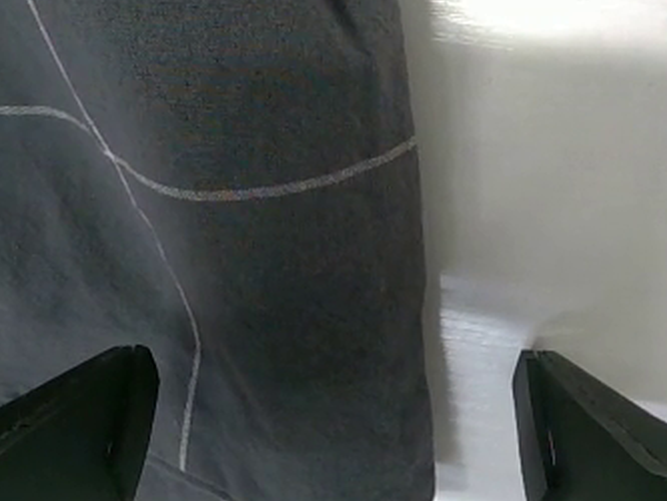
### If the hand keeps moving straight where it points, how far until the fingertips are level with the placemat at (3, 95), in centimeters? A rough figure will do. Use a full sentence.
Along where the gripper points, the separation between its tips and the placemat at (3, 95) is 3 cm.

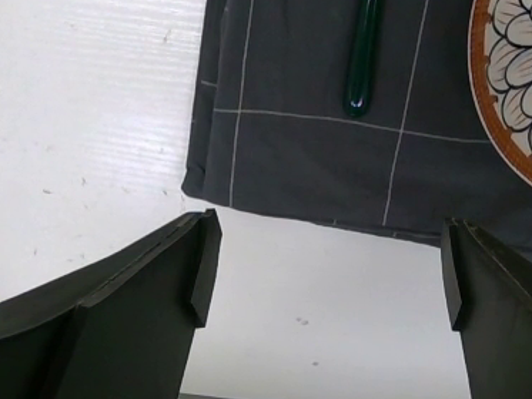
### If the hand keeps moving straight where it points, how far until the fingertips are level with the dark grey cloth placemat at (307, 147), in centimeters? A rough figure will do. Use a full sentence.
Along where the gripper points, the separation between its tips and the dark grey cloth placemat at (307, 147) is 14 cm.

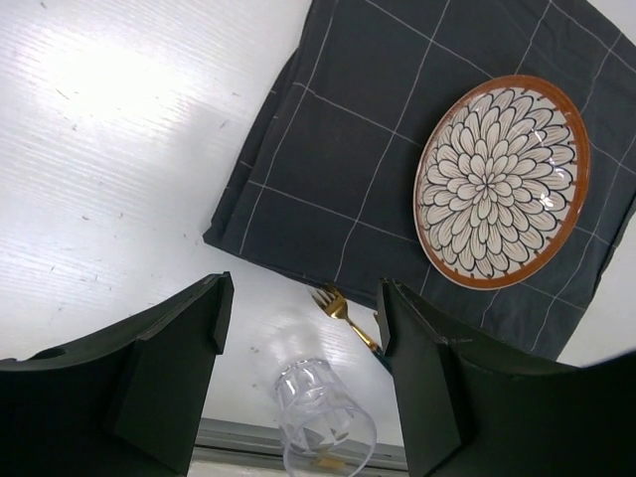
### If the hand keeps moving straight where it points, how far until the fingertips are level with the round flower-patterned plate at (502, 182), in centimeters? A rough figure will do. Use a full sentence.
Along where the gripper points, the separation between its tips and the round flower-patterned plate at (502, 182) is 22 cm.

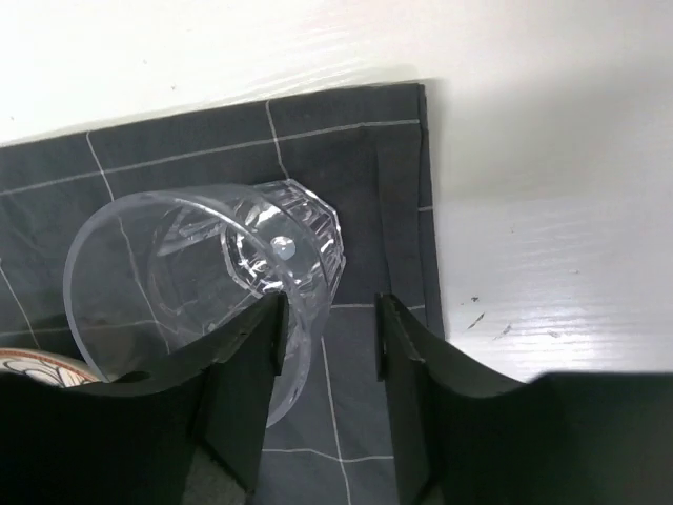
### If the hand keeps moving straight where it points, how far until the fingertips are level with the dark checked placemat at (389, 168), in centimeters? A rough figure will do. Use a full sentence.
Along where the gripper points, the separation between its tips and the dark checked placemat at (389, 168) is 6 cm.

